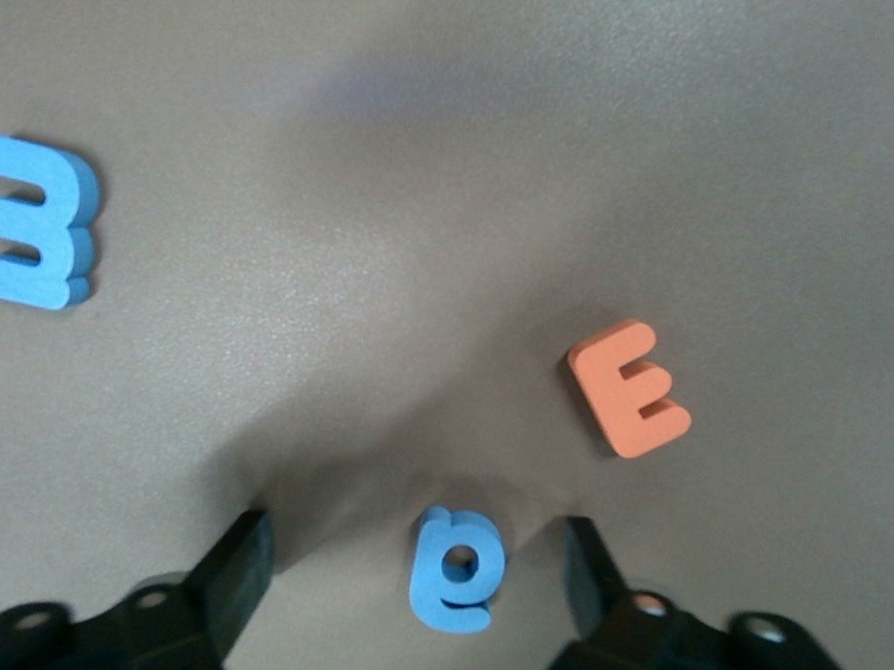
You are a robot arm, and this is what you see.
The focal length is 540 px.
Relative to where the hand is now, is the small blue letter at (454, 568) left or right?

Right

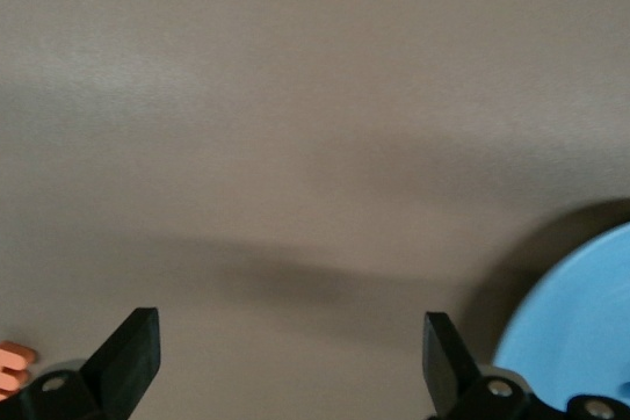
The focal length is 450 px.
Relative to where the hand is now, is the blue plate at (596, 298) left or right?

Right

